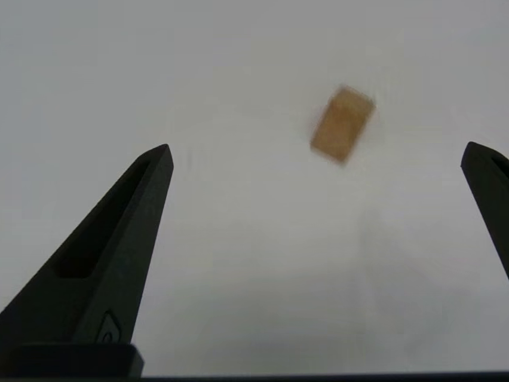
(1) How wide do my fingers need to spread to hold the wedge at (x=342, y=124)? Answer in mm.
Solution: 26 mm
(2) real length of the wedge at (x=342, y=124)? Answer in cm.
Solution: 4.7 cm
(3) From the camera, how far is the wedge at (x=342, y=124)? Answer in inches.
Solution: 9.0 in
